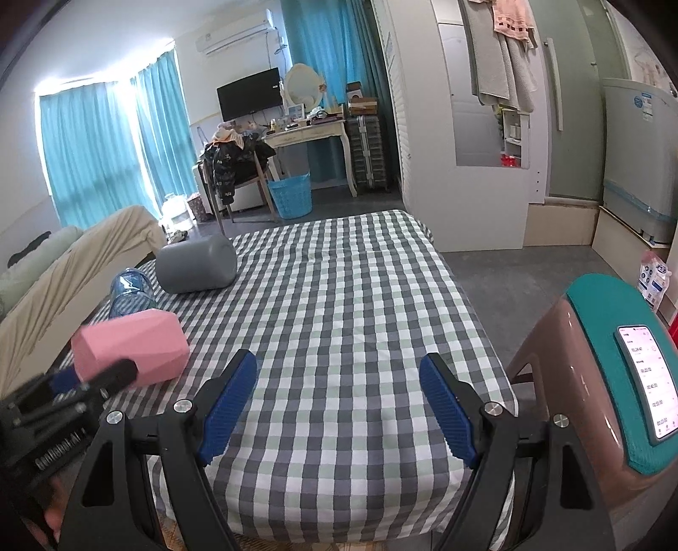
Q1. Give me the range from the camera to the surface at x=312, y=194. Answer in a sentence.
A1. Relative to the camera, the surface at x=312, y=194 sits at a depth of 2.47 m.

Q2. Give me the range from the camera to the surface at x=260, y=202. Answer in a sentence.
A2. Relative to the camera, the surface at x=260, y=202 sits at a depth of 2.49 m.

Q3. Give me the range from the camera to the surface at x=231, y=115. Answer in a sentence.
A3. Relative to the camera, the surface at x=231, y=115 sits at a depth of 2.22 m.

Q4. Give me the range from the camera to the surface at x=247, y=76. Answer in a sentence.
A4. Relative to the camera, the surface at x=247, y=76 sits at a depth of 1.96 m.

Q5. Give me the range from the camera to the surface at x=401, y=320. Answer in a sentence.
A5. Relative to the camera, the surface at x=401, y=320 sits at a depth of 0.22 m.

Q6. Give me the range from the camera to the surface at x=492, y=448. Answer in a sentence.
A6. Relative to the camera, the surface at x=492, y=448 sits at a depth of 0.05 m.

